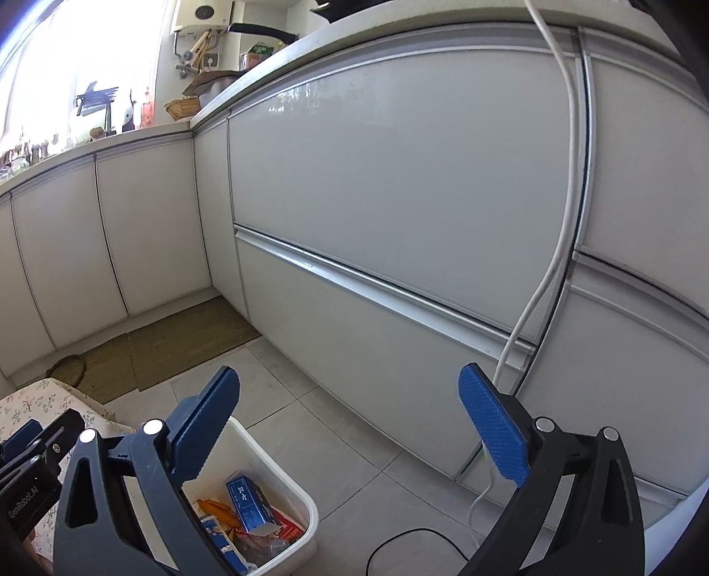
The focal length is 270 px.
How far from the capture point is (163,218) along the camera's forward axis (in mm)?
833

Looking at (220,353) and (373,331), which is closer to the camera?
(373,331)

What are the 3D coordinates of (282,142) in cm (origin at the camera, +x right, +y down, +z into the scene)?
(-11.8, -27.0, 42.6)

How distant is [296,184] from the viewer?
437 millimetres

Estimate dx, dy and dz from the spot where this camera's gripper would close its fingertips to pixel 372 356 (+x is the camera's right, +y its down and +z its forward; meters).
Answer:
(0.038, 0.066, 0.310)

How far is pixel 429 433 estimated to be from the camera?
40.0 centimetres

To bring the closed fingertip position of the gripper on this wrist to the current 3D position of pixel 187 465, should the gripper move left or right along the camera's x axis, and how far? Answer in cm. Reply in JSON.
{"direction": "left", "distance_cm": 5.0}

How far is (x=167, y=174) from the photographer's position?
77.8 cm

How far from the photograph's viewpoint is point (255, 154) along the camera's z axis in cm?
50.4

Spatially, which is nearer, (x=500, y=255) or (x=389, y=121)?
(x=500, y=255)

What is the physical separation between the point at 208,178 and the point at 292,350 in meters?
0.622

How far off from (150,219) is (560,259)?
1125 mm

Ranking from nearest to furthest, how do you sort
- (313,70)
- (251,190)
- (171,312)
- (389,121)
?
(389,121), (313,70), (251,190), (171,312)

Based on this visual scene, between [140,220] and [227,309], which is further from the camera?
[227,309]

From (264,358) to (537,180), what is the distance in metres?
0.833

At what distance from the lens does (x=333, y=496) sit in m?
0.446

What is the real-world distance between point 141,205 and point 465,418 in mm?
1127

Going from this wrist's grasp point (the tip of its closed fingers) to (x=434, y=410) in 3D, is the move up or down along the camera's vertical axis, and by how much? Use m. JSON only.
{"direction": "down", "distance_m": 0.143}

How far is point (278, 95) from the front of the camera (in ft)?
1.278

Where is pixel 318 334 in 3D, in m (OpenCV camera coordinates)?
(-0.061, 0.082, 0.543)

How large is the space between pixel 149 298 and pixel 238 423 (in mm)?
880

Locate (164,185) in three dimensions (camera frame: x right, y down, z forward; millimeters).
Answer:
(-686, -399, 786)

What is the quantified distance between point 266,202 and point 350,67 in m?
0.330

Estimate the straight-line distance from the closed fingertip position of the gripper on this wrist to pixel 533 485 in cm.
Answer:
9.8

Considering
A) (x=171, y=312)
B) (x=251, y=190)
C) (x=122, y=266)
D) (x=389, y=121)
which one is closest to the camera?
(x=389, y=121)

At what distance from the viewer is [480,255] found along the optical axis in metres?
0.258

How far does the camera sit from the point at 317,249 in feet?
1.488
